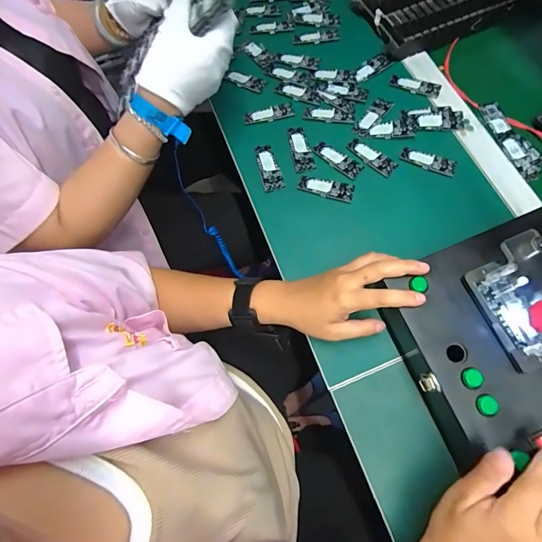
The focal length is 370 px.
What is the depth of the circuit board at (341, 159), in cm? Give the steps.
Opposite edges: (316, 145), (358, 174)
Physical size ≈ 7.0 cm
Size in pixels = √((358 − 316)² + (174 − 145)²) = 51 px
Distance = focal length × physical size ÷ size in pixels = 370 × 7.0 ÷ 51 = 50.8 cm
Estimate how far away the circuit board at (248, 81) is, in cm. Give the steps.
Opposite edges: (227, 74), (264, 88)
Physical size ≈ 6.0 cm
Size in pixels = √((264 − 227)² + (88 − 74)²) = 40 px
Distance = focal length × physical size ÷ size in pixels = 370 × 6.0 ÷ 40 = 55.5 cm
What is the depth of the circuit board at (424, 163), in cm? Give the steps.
Opposite edges: (400, 153), (455, 170)
Physical size ≈ 7.6 cm
Size in pixels = √((455 − 400)² + (170 − 153)²) = 58 px
Distance = focal length × physical size ÷ size in pixels = 370 × 7.6 ÷ 58 = 48.5 cm
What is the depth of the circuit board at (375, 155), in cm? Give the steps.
Opposite edges: (348, 143), (391, 172)
Physical size ≈ 7.1 cm
Size in pixels = √((391 − 348)² + (172 − 143)²) = 52 px
Distance = focal length × physical size ÷ size in pixels = 370 × 7.1 ÷ 52 = 50.5 cm
